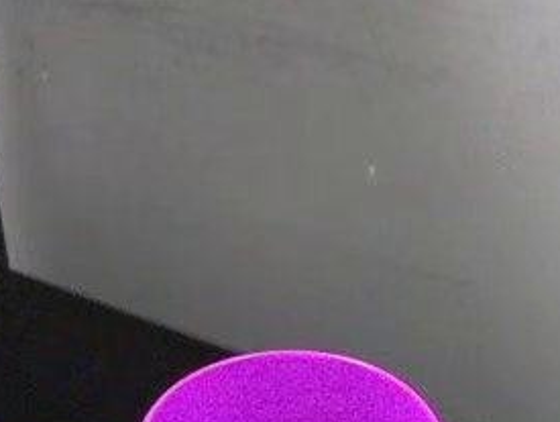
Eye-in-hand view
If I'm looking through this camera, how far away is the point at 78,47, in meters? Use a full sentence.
The camera sees the point at 78,47 at a depth of 0.869 m.
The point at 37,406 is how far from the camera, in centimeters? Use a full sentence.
Along the camera's viewing axis, the point at 37,406 is 44.5 cm out.
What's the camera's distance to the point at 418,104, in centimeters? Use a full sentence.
From the viewpoint of this photo, the point at 418,104 is 71.4 cm away.
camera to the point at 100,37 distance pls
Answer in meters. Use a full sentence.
The distance between the lens and the point at 100,37 is 0.852 m.
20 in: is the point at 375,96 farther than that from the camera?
yep
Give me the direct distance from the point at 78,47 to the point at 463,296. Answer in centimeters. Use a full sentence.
The distance separating the point at 78,47 and the point at 463,296 is roughly 48.3 cm.
